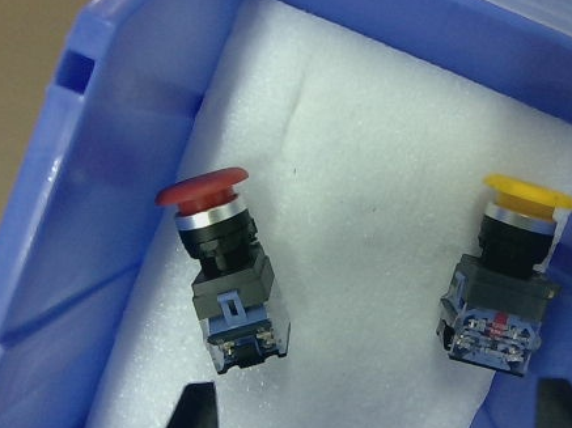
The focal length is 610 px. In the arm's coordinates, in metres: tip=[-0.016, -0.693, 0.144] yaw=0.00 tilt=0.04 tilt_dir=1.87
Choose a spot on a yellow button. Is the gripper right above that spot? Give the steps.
Yellow button: at (508, 280)
Spot straight below the gripper: (356, 293)
Gap right in the image ≈ 0.061 m
Gap up in the image ≈ 0.012 m
Image right, in the arm's axes = (cos(yaw), sin(yaw)) = (cos(0.00), sin(0.00)) = (1.000, 0.000)
Image up, in the arm's axes = (-sin(yaw), cos(yaw)) = (0.000, 1.000)
Move = gap right · image right + gap up · image up = 0.061 · (1.000, 0.000) + 0.012 · (0.000, 1.000) = (0.061, 0.012) m
Target = tip + move = (-0.016, -0.693) + (0.061, 0.012) = (0.045, -0.681) m
Distance to move = √(0.061² + 0.012²) = 0.062 m
Lined up (within 0.02 m)? 0.062 ≥ 0.02, so no
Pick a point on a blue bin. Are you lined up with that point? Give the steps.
Blue bin: at (75, 208)
Spot straight below the gripper: (356, 293)
Gap right in the image ≈ -0.089 m
Gap up in the image ≈ 0.049 m
Image right, in the arm's axes = (cos(yaw), sin(yaw)) = (cos(0.00), sin(0.00)) = (1.000, 0.000)
Image up, in the arm's axes = (-sin(yaw), cos(yaw)) = (0.000, 1.000)
Move = gap right · image right + gap up · image up = -0.089 · (1.000, 0.000) + 0.049 · (0.000, 1.000) = (-0.089, 0.049) m
Target = tip + move = (-0.016, -0.693) + (-0.089, 0.049) = (-0.105, -0.644) m
Distance to move = √((-0.089)² + 0.049²) = 0.102 m
Lined up (within 0.02 m)? 0.102 ≥ 0.02, so no
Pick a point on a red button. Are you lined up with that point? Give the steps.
Red button: at (224, 267)
Spot straight below the gripper: (356, 293)
Gap right in the image ≈ -0.053 m
Gap up in the image ≈ 0.019 m
Image right, in the arm's axes = (cos(yaw), sin(yaw)) = (cos(0.00), sin(0.00)) = (1.000, 0.000)
Image up, in the arm's axes = (-sin(yaw), cos(yaw)) = (0.000, 1.000)
Move = gap right · image right + gap up · image up = -0.053 · (1.000, 0.000) + 0.019 · (0.000, 1.000) = (-0.053, 0.019) m
Target = tip + move = (-0.016, -0.693) + (-0.053, 0.019) = (-0.069, -0.674) m
Distance to move = √((-0.053)² + 0.019²) = 0.056 m
Lined up (within 0.02 m)? 0.056 ≥ 0.02, so no
